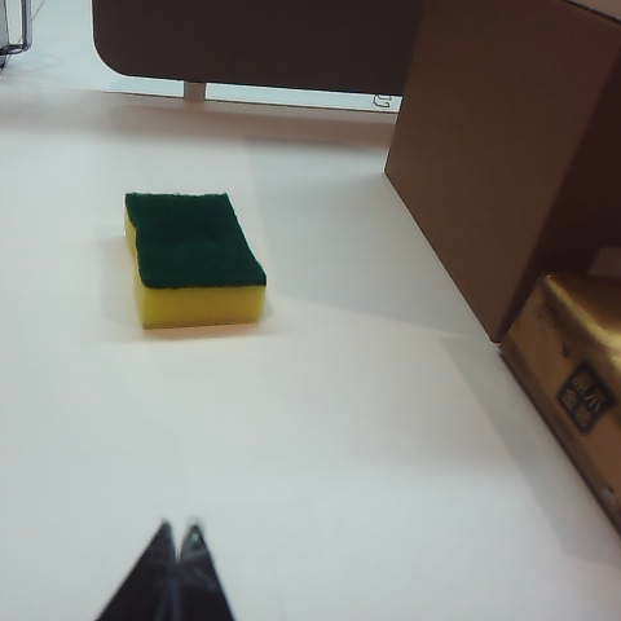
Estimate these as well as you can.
Compared with 1.3 inches, is the sponge wider?
Yes.
When the sponge is moved to the brown cardboard box located at <516, 144>, does it go right or left in the photo?
Right.
Picture-wise, does getting the gold-edged tissue pack to the sponge require moving it down or up?
Up.
Quick one: in the image, is the gold-edged tissue pack right of the sponge or left of it?
Right.
Given the brown cardboard box located at <516, 144>, is the gold-edged tissue pack down or up from it in the picture?
Down.
